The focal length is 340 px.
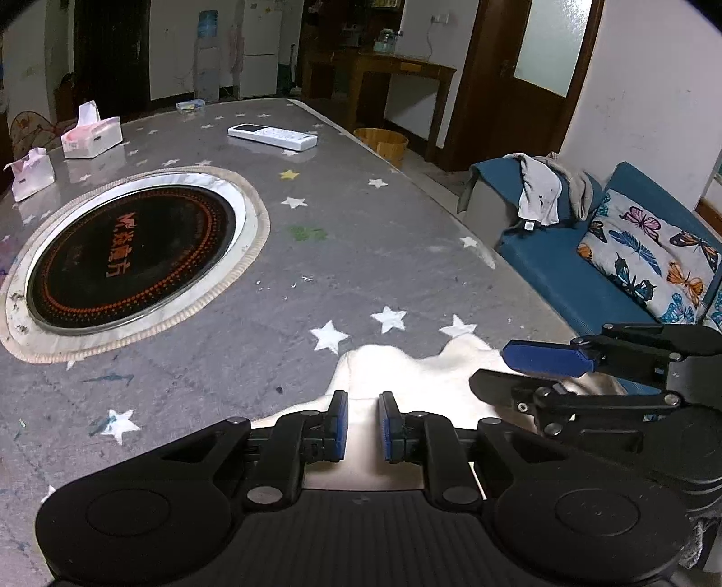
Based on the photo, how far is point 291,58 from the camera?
11.104 feet

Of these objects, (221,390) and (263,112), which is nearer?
(221,390)

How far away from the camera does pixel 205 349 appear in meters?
0.19

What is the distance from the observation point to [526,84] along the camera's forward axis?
158.1cm

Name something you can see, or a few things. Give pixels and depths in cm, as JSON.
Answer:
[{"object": "glossy star-printed table cover", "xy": [361, 280], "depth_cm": 25.6}]

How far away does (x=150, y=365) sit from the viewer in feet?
0.58

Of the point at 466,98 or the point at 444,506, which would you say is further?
the point at 466,98

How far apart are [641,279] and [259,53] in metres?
4.34

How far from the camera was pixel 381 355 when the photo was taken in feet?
0.61

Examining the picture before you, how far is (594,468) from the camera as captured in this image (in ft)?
0.19

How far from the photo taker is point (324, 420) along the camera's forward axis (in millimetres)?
115

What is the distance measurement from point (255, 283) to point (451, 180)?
2.18 m

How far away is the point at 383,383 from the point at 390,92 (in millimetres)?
2994

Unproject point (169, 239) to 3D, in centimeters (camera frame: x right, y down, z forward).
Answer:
(-18.1, -7.3, 27.1)

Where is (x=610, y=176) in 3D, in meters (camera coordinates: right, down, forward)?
(1.205, -0.684, 1.194)

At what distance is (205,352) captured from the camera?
0.631ft

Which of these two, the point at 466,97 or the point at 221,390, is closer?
the point at 221,390

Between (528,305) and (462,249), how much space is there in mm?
84
